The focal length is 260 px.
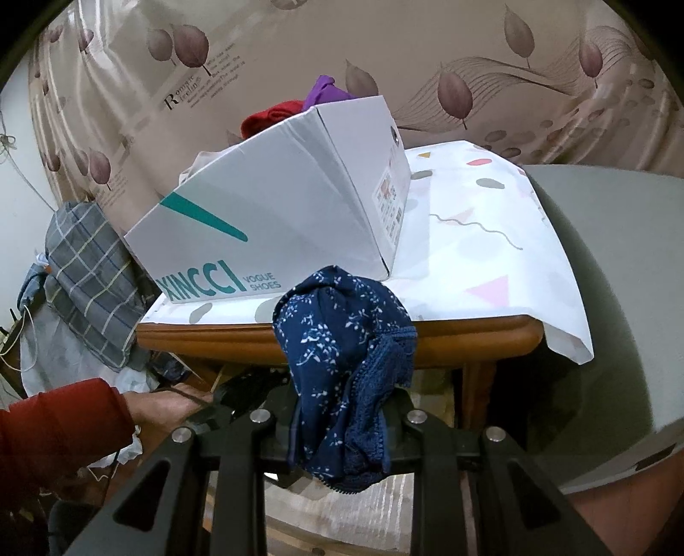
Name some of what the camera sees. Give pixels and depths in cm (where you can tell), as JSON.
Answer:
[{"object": "wooden table", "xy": [428, 347], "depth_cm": 13.4}, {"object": "white shoebox", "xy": [278, 223], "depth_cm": 15.8}, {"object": "patterned cloth", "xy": [492, 257], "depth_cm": 14.3}, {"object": "red sleeve", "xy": [56, 432]}]

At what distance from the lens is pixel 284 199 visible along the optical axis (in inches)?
5.70

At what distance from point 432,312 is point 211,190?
0.155 meters

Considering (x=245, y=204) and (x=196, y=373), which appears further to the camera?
(x=196, y=373)

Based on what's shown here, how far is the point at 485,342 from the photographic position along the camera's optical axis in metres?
0.120

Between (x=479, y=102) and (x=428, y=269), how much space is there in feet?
1.203

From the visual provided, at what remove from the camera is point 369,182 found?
6.09 inches

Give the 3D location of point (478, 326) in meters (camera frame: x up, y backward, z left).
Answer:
(-0.016, -0.121, -0.072)

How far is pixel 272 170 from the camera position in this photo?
13.3cm

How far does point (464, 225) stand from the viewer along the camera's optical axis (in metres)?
0.179

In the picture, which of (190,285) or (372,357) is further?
(190,285)

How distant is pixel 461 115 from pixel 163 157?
679 mm

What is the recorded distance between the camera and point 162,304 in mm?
319

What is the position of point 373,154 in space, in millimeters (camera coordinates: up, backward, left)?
(101, -169, -26)

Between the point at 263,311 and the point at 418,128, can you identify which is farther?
the point at 418,128

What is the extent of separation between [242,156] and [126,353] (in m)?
1.025

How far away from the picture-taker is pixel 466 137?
35.7cm

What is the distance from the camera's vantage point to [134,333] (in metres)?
0.770
